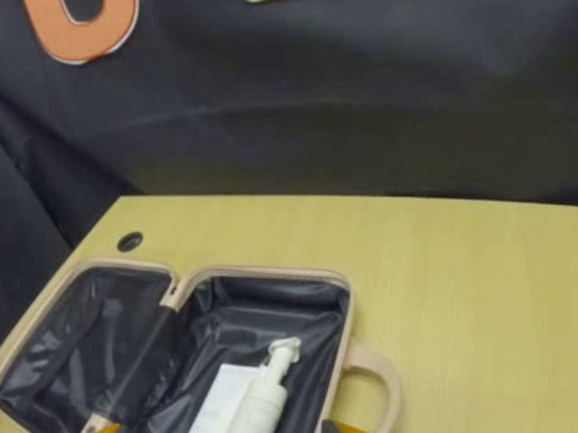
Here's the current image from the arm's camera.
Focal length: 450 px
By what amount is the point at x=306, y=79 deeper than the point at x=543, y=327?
by 19.7 centimetres

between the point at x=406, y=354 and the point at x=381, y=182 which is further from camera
Probably the point at x=381, y=182.

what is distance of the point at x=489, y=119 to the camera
Its depth is about 62.8 centimetres.

